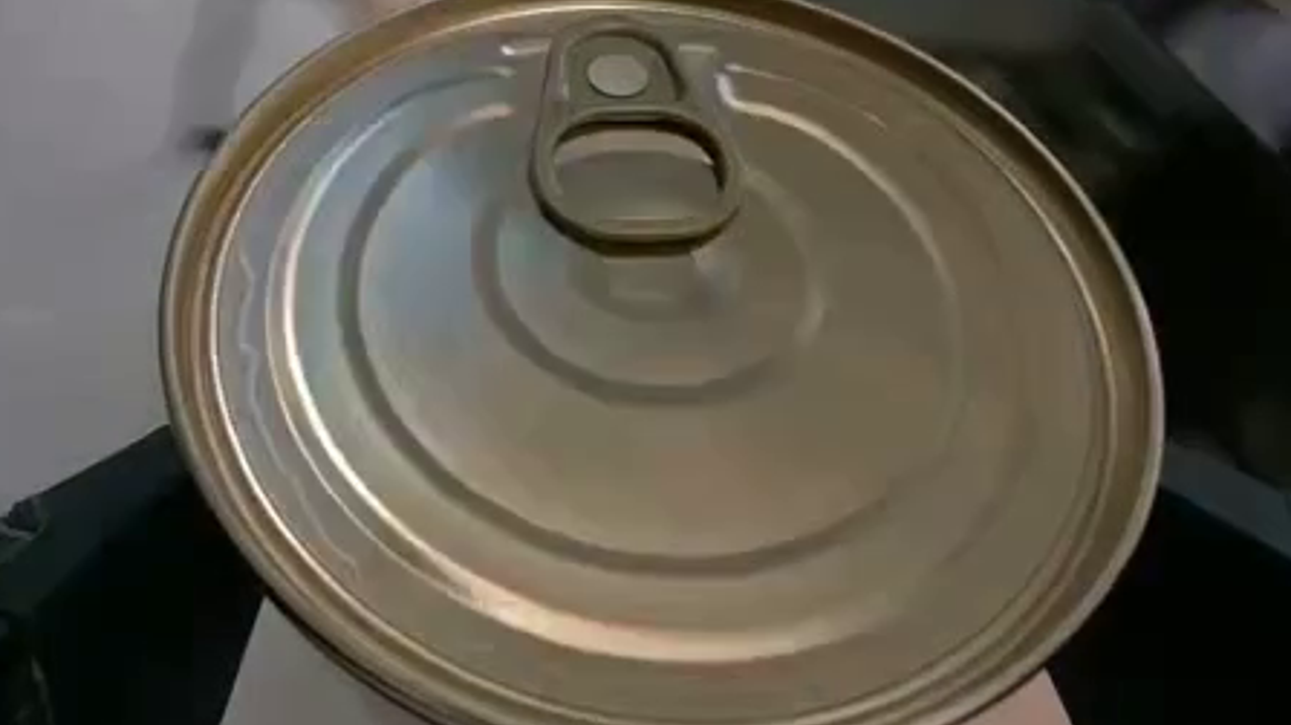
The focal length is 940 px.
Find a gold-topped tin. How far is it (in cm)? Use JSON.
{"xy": [657, 379], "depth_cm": 7.8}
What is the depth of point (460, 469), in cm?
7.4
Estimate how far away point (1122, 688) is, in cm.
8.1
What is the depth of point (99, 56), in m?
0.431
